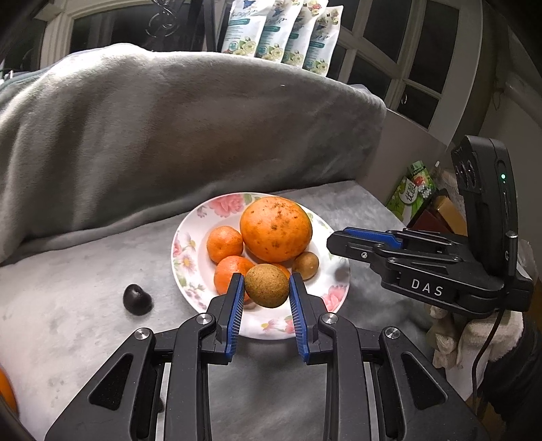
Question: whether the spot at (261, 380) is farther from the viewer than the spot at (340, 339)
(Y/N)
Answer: Y

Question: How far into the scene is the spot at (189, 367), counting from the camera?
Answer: 2.1 inches

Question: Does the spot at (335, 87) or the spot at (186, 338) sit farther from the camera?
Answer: The spot at (335, 87)

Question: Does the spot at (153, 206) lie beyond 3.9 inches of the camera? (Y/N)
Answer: Y

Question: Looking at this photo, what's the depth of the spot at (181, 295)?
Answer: 6.9 inches

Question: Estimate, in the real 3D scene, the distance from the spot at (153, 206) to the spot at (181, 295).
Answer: 4.9 inches

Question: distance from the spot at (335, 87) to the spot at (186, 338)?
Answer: 13.0 inches

